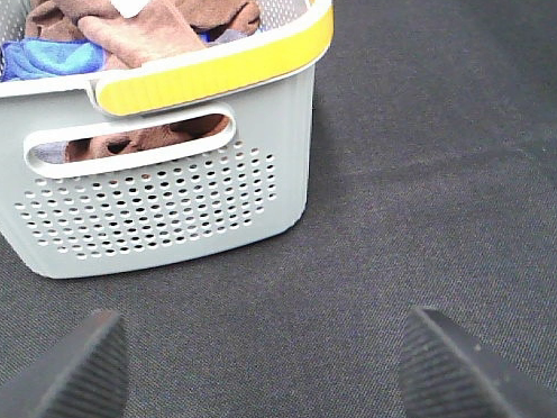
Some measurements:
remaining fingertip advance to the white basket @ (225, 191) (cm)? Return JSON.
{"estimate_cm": 25.1}
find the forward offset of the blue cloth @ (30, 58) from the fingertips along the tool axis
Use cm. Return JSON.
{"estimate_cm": 39.2}
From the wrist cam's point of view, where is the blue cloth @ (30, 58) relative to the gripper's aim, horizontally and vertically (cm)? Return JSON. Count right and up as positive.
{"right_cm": -19.2, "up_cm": 1.9}
